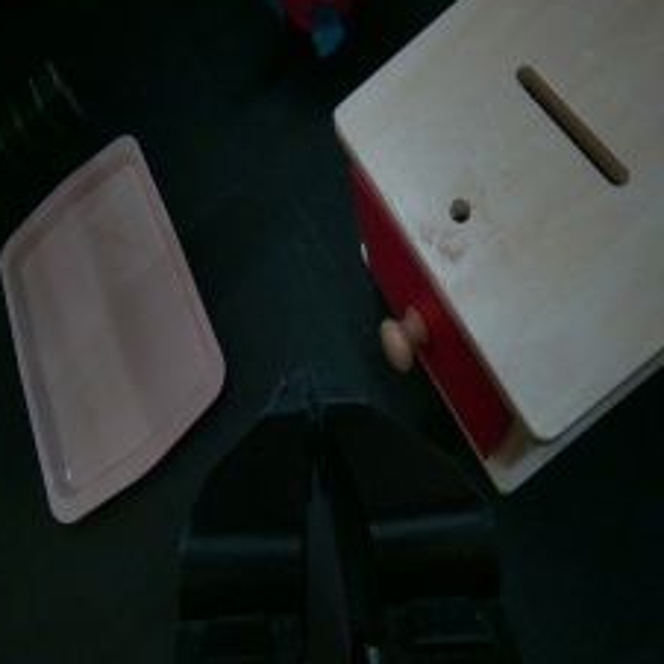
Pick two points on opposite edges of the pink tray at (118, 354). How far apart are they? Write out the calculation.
True size ~ 21.2 cm
Edge pixels: (47, 198), (149, 464)
Apparent size = sqrt((149 - 47)**2 + (464 - 198)**2) = 285 px
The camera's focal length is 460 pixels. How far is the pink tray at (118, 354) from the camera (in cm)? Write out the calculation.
Distance from the camera = focal length * true size / apparent size = 460 * 21.2 / 285 = 34.2 cm
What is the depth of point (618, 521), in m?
0.227
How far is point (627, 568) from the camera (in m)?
0.220
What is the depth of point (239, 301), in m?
0.325
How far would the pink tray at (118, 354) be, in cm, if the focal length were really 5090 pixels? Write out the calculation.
Distance from the camera = focal length * true size / apparent size = 5090 * 21.2 / 285 = 378.6 cm
